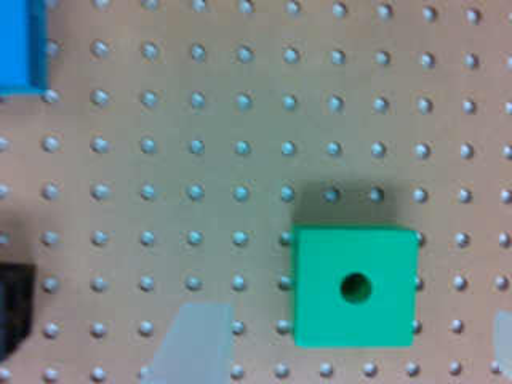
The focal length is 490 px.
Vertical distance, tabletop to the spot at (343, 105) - 0.0 inches.
